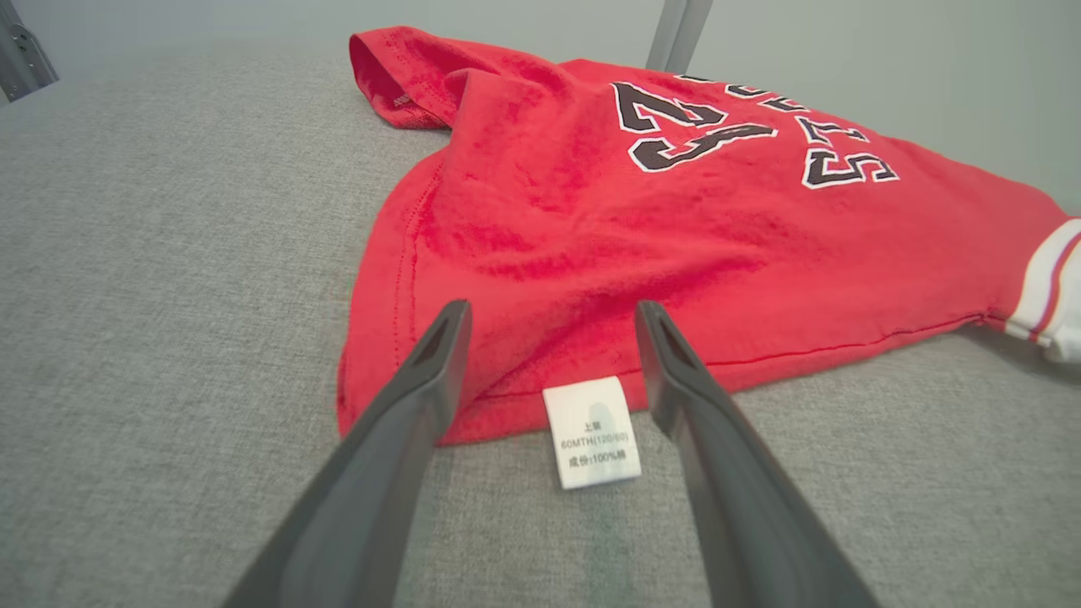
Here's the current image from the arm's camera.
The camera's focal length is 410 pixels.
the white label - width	2.5cm.
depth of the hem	13.2cm.
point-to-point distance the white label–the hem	2.7cm.
